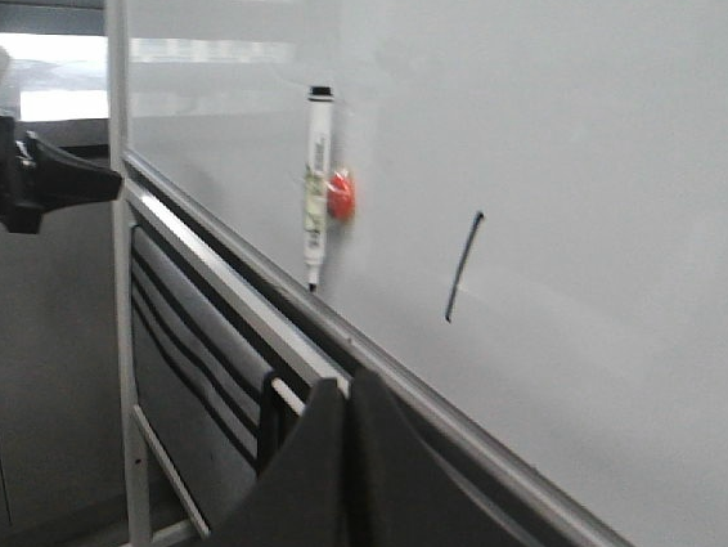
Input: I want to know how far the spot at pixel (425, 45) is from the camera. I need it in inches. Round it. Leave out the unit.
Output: 13
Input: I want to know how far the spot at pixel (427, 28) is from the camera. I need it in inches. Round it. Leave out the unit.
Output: 13
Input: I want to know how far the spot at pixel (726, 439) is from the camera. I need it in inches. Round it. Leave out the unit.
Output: 9
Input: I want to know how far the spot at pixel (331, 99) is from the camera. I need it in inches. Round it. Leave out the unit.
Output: 15
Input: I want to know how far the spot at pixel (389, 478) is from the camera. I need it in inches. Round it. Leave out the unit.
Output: 3
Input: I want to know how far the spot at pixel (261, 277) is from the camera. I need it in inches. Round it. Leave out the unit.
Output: 21
